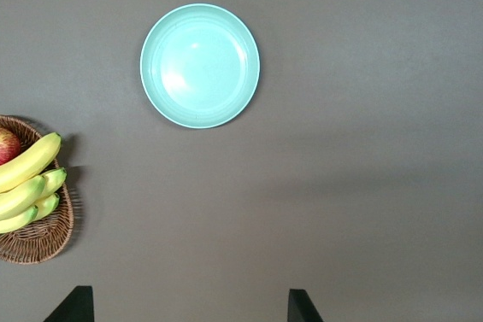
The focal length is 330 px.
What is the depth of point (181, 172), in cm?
61.1
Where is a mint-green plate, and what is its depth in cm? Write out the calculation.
Pixel: (201, 66)
Edges: (200, 3), (200, 127)
Apparent size = 127 - 3 = 124 px
Real size: about 19.8 cm
Depth = focal length * real size / apparent size = 330 * 19.8 / 124 = 52.7 cm
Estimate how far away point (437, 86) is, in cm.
57.5
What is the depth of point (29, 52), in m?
0.566
